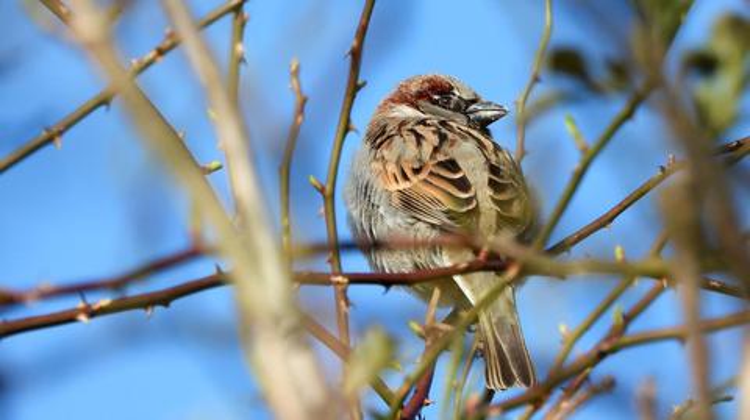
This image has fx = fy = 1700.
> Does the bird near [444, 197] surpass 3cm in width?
yes
